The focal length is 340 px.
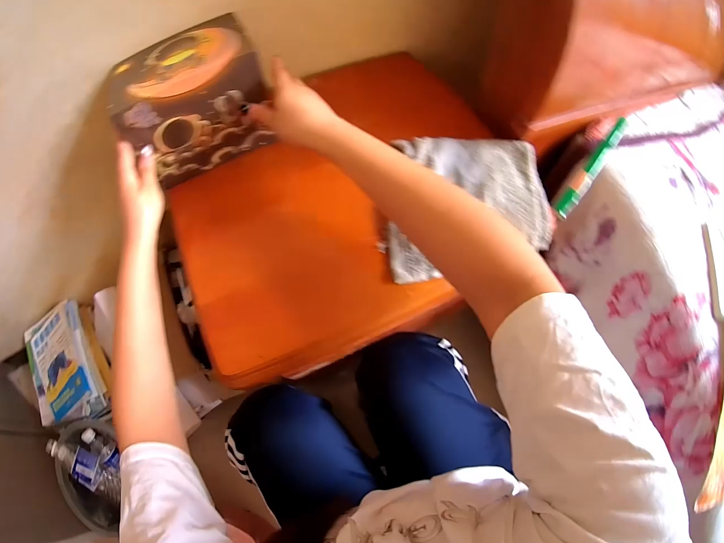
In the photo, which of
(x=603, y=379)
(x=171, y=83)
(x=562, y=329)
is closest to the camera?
(x=603, y=379)

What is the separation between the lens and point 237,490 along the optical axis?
672mm

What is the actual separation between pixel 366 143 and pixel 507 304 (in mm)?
173

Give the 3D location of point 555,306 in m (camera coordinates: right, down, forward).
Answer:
(0.132, 0.024, 0.205)

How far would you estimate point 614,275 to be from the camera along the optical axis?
1.350ft

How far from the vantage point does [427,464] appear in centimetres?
37.9

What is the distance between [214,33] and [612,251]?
608mm

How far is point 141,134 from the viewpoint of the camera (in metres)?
0.30

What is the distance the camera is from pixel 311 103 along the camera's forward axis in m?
0.30

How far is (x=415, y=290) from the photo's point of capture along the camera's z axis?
13.73 inches

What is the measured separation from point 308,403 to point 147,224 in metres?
0.31

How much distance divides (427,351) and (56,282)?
0.85 metres

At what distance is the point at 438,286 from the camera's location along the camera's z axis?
35.9cm

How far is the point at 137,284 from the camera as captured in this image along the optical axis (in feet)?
0.96

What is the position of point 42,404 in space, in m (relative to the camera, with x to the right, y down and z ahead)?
(-0.754, 0.334, 0.501)

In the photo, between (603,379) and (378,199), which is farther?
(378,199)

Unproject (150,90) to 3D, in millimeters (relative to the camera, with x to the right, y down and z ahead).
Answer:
(-210, -186, 263)

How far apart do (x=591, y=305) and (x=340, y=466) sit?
0.45 metres

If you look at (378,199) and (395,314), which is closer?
(378,199)

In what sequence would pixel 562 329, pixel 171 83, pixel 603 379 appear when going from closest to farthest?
1. pixel 603 379
2. pixel 562 329
3. pixel 171 83

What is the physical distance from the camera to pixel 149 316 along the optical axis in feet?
0.97

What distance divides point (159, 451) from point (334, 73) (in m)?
0.55
